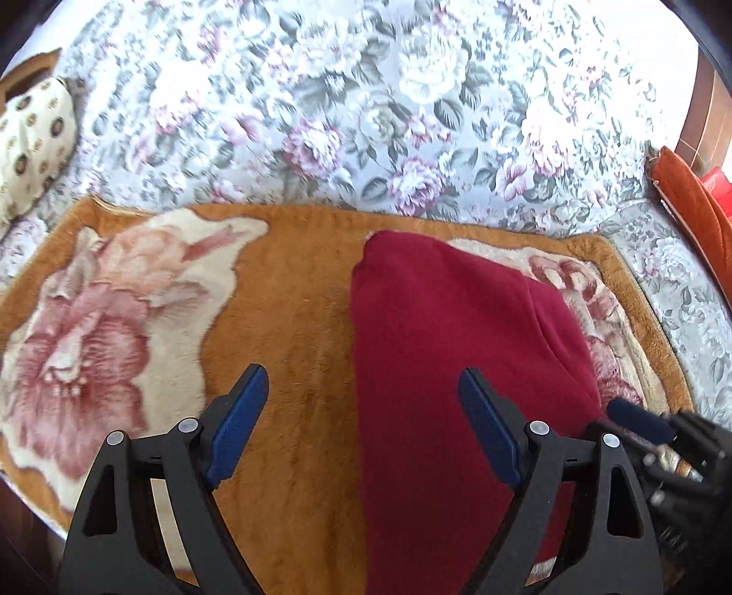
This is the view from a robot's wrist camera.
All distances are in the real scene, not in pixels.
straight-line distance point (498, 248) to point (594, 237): 230 mm
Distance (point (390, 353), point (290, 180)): 307 mm
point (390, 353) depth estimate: 166 mm
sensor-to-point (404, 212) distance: 401 mm
